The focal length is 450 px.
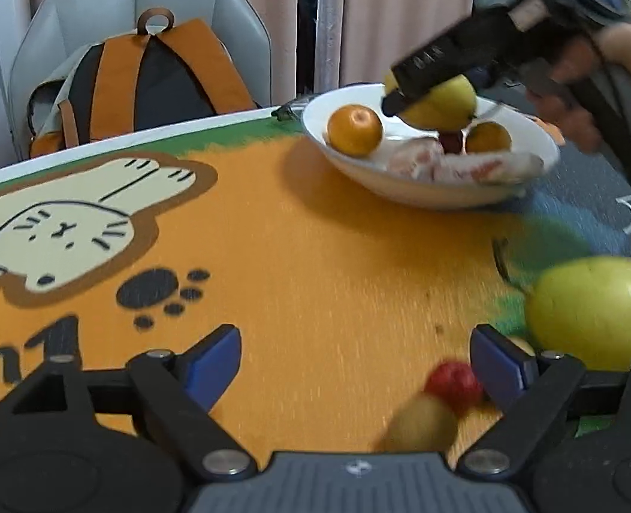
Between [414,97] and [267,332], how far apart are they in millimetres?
174

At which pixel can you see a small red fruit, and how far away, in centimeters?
(455, 383), 16.5 centimeters

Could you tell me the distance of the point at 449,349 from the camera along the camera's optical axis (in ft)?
0.669

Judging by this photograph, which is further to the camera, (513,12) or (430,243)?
(430,243)

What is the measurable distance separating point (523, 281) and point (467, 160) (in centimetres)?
8.0

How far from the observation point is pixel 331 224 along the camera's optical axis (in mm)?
286

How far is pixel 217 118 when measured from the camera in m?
0.435

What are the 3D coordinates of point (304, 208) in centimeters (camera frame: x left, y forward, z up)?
(0.8, 30.1, 3.2)

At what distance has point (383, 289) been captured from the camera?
23.8 centimetres

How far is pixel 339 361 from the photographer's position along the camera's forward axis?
0.654 ft

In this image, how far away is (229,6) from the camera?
68.7 centimetres

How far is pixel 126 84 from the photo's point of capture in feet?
1.924

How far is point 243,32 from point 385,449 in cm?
71.7

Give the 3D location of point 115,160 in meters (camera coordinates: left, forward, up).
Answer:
(0.177, 0.358, 0.080)

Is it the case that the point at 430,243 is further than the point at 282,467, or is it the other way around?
the point at 430,243

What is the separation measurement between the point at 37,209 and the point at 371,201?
25.6cm

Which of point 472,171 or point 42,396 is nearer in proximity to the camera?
point 42,396

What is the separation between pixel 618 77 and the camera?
191mm

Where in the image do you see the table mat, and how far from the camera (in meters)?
(302, 246), 0.268 meters
